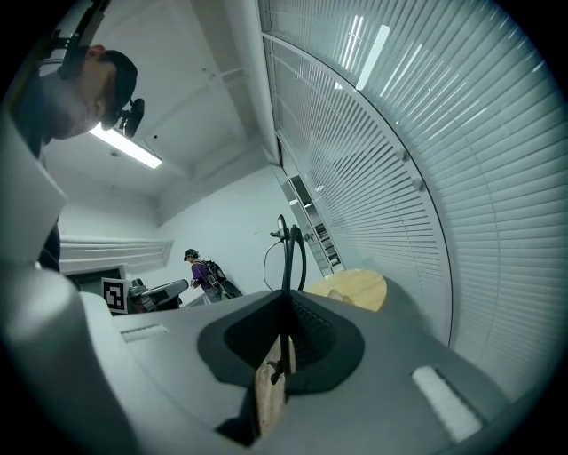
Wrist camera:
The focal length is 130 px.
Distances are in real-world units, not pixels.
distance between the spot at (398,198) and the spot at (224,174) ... 2.97 meters.
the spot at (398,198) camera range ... 0.43 meters.
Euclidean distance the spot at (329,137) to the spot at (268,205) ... 1.91 meters.
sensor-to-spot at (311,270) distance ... 2.34 meters.
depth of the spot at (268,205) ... 2.49 meters.
